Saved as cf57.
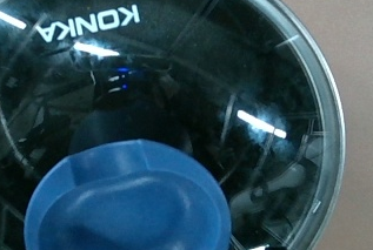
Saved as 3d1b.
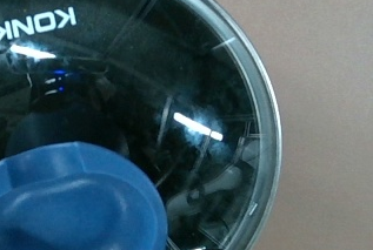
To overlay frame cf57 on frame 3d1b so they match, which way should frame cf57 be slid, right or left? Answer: left
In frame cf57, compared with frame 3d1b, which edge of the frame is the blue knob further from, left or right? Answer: left
